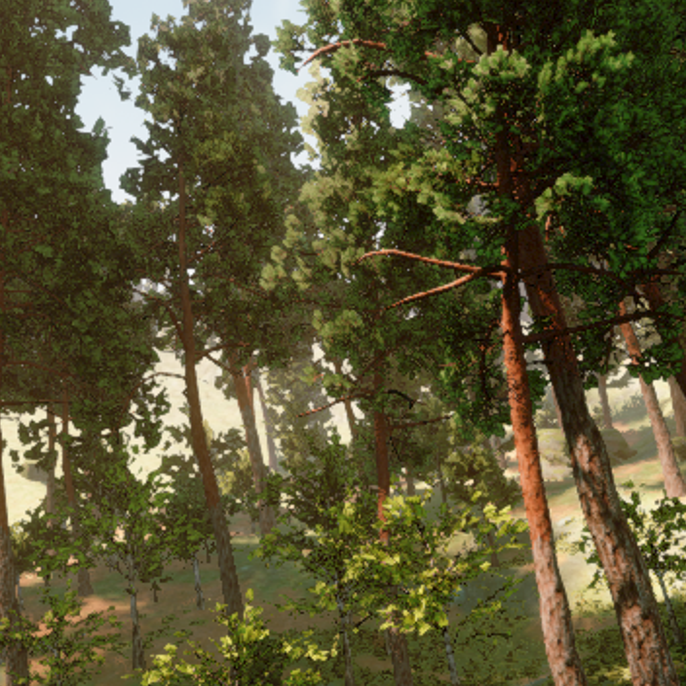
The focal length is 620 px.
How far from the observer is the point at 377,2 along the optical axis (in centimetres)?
1165

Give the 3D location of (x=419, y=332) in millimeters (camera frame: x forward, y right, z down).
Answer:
(23673, 2778, -305)

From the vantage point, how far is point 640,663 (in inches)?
555

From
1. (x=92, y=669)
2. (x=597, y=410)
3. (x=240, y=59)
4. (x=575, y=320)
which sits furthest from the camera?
(x=597, y=410)

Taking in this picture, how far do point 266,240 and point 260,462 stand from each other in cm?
1873

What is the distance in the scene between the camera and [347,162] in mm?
23676

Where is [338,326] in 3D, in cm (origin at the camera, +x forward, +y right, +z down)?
(2123, -26, -48)

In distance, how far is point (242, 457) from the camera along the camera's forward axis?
54.6 meters

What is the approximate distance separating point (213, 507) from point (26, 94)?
19330 mm

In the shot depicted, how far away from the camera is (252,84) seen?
4929 centimetres

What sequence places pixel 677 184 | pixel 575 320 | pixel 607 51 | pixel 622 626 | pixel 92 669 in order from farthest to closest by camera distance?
pixel 575 320 → pixel 92 669 → pixel 622 626 → pixel 677 184 → pixel 607 51

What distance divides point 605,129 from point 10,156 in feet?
77.5

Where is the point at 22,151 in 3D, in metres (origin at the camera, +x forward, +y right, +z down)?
(26.77, -13.94, -8.19)

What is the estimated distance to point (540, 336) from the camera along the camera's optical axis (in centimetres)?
1383

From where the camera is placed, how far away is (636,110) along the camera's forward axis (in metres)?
11.6

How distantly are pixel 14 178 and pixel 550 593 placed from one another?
22.9 m

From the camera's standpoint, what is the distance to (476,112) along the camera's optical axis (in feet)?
36.3

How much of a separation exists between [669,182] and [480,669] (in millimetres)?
23534

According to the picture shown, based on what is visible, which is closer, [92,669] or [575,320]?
[92,669]

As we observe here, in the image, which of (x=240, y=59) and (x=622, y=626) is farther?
(x=240, y=59)

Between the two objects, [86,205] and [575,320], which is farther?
[575,320]

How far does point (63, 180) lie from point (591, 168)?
20.5 m

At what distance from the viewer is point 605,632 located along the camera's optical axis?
83.8ft
